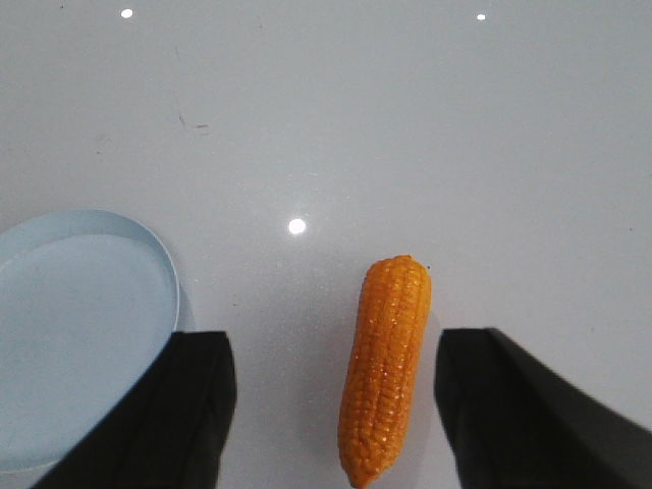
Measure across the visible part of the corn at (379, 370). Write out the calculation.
Real span ≈ 3.9 cm
Endpoints: (348, 365), (415, 377)
Apparent span = √((415 − 348)² + (377 − 365)²) = 68 px
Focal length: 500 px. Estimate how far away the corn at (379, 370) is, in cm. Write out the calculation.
Depth = focal length × real span / apparent span = 500 × 3.9 / 68 = 28.7 cm
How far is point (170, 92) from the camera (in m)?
0.47
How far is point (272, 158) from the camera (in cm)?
42.4
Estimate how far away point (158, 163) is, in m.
0.43
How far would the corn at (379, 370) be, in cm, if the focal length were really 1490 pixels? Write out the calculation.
Depth = focal length × real span / apparent span = 1490 × 3.9 / 68 = 85.5 cm
